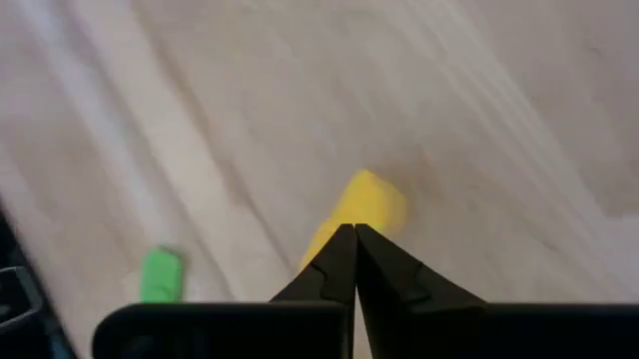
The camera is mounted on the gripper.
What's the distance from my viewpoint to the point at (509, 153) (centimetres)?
13.1 cm
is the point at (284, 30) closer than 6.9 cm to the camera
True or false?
false
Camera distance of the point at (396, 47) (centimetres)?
13.9 cm
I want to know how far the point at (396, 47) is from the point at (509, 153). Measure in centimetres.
6.5 cm
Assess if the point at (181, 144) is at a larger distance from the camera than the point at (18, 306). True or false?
false
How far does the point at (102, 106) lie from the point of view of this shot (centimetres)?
21.0 cm
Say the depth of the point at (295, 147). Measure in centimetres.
16.4 cm
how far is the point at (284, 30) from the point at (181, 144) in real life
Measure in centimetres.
9.0 cm
